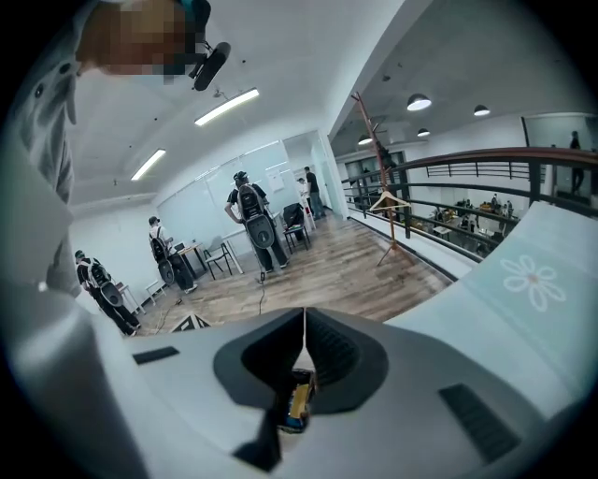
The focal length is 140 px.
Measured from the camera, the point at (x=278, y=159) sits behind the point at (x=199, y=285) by 0.56 m.
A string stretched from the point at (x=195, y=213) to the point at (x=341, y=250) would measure 3.69 m.
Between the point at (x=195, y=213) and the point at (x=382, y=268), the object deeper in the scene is the point at (x=195, y=213).
